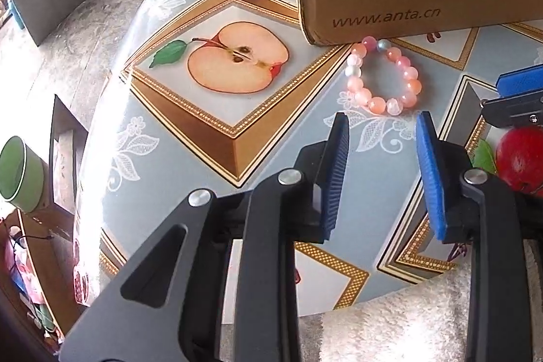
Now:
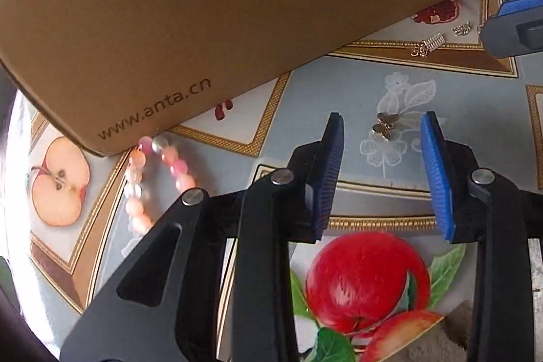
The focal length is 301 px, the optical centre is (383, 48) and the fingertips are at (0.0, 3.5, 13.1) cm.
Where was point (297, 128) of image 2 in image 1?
[487, 61]
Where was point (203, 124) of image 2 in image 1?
[418, 42]
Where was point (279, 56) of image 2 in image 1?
[481, 13]
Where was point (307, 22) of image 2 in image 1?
out of view
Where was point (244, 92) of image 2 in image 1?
[447, 30]
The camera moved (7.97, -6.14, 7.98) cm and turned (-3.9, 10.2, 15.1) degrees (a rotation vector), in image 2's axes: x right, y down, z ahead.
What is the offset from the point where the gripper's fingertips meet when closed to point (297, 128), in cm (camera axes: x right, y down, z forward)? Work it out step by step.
In image 1: (487, 61)
Lens distortion: too large to triangulate
Depth: about 14.4 cm
Right of the camera: about -4.3 cm
Down from the camera: about 4.0 cm
From the fingertips = (right, down, depth) - fingertips = (-4.3, 4.0, 14.4) - (0.0, 3.5, 13.1) = (-4.3, 0.5, 1.3) cm
Between the fingers? maybe
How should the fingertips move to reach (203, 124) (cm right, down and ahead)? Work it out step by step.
In image 1: (418, 42)
Lens distortion: too large to triangulate
Depth: about 13.7 cm
Right of the camera: about -9.7 cm
Down from the camera: about 4.1 cm
From the fingertips = (right, down, depth) - fingertips = (-9.7, 4.1, 13.7) - (0.0, 3.5, 13.1) = (-9.7, 0.6, 0.6) cm
Between the fingers? no
